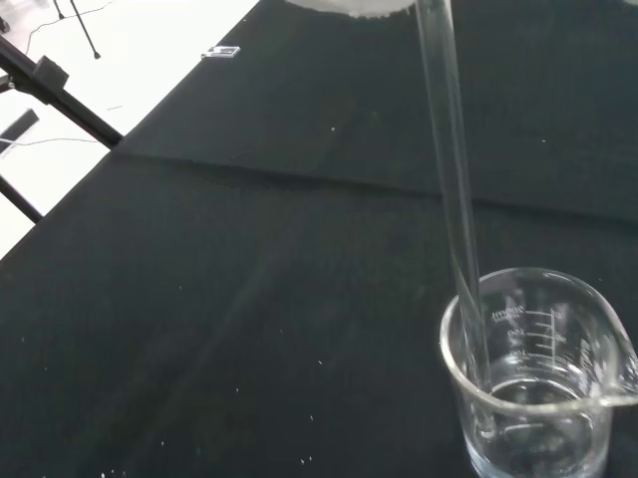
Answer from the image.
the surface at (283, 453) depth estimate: 33.8 cm
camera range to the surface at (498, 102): 50.9 cm
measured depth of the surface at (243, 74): 65.1 cm
